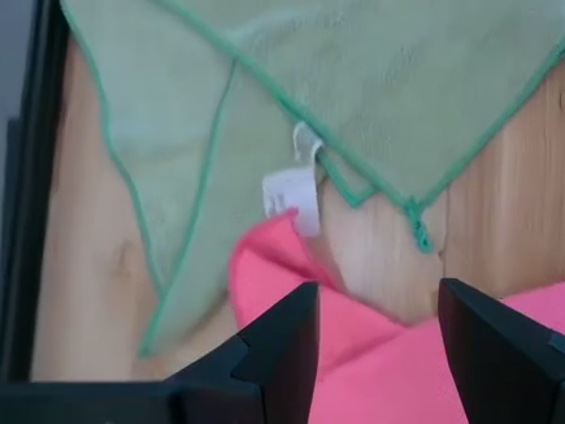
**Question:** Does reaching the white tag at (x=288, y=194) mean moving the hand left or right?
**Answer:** left

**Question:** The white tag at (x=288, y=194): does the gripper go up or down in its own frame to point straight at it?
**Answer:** down

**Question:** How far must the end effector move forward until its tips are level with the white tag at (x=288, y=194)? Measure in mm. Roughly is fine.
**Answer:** around 177 mm

